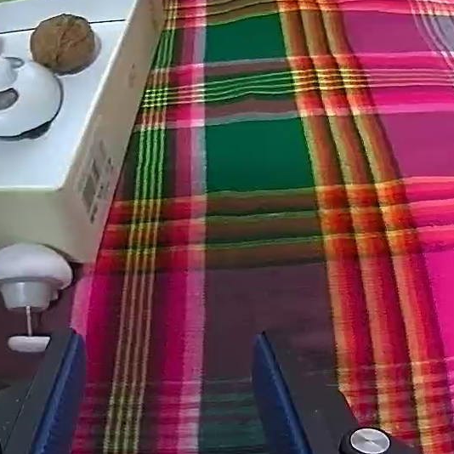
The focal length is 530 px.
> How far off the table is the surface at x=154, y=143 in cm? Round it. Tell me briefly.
Its height is 0 centimetres.
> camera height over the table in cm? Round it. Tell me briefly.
The camera is at 13 centimetres.
